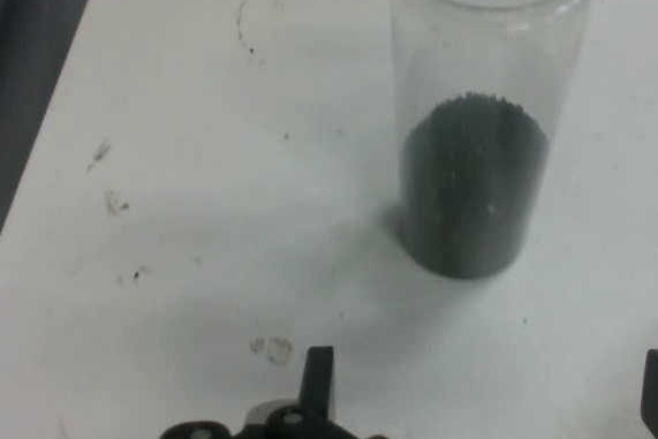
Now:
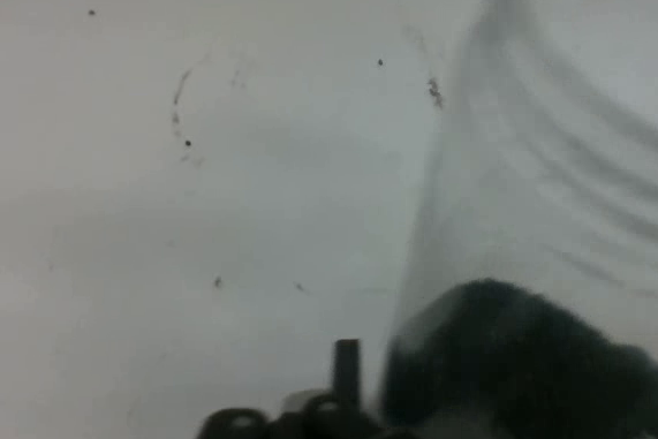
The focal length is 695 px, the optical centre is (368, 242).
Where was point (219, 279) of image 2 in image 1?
[286, 134]
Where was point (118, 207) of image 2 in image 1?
[213, 99]
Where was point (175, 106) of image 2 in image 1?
[238, 26]
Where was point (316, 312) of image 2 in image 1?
[352, 146]
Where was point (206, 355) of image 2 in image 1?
[286, 179]
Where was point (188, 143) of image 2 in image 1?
[251, 50]
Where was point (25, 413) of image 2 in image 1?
[183, 223]
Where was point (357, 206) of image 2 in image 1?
[373, 75]
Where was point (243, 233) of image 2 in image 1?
[298, 103]
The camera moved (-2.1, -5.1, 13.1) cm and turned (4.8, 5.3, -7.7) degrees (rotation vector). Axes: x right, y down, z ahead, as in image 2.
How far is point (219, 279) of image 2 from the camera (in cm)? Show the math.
In image 1: (286, 134)
Lens distortion: small
Without the rotation = (286, 134) rotated by (-4.8, -5.3, 7.7) degrees = (233, 177)
Parallax in y = 177 − 279 = -102 px
Pixels from centre = 177 − 242 = -65 px
Depth = (focal length × move down − pixels from centre × move ahead) / parallax = (695 × (-5.1) − (-65) × 13.1) / (-102) = (-3544.5 − (-851.5)) / (-102) = -2693 / (-102) = 26.4 cm
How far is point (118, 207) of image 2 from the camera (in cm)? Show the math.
In image 1: (213, 99)
Lens distortion: small
Without the rotation = (213, 99) rotated by (-4.8, -5.3, 7.7) degrees = (164, 132)
Parallax in y = 132 − 207 = -75 px
Pixels from centre = 132 − 242 = -110 px
Depth = (focal length × move down − pixels from centre × move ahead) / parallax = (695 × (-5.1) − (-110) × 13.1) / (-75) = (-3544.5 − (-1441)) / (-75) = -2103.5 / (-75) = 28.0 cm
